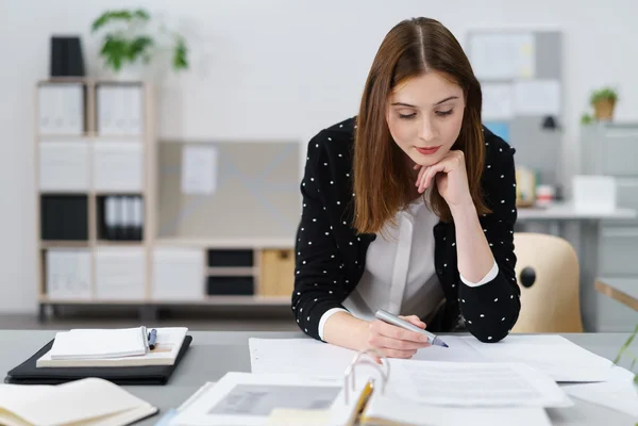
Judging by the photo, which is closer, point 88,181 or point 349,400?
point 349,400

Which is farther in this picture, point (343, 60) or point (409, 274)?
point (343, 60)

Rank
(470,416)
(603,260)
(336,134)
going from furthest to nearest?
1. (603,260)
2. (336,134)
3. (470,416)

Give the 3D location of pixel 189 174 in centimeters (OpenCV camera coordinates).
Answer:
(-87, -26, 487)

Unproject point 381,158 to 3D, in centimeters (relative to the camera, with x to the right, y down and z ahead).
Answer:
(13, -12, 154)

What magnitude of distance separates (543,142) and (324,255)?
141 inches

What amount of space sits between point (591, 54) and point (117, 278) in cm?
337

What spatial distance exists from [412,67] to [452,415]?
0.73 metres

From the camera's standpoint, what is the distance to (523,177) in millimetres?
4363

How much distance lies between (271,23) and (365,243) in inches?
135

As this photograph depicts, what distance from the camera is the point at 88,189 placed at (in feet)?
14.8

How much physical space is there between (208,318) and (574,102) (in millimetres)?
2782

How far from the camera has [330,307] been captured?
1440 mm

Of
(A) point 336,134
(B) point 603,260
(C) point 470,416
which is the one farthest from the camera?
(B) point 603,260

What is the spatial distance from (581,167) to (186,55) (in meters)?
2.68

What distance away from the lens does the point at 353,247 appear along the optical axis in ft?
5.27

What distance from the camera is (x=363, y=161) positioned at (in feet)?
5.09

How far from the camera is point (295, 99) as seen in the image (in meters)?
4.81

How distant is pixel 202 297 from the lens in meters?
4.57

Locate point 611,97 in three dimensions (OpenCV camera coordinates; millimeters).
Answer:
(1790, -705, 4445)

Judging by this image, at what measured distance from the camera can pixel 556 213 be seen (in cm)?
390

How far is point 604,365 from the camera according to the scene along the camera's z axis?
1.21 meters
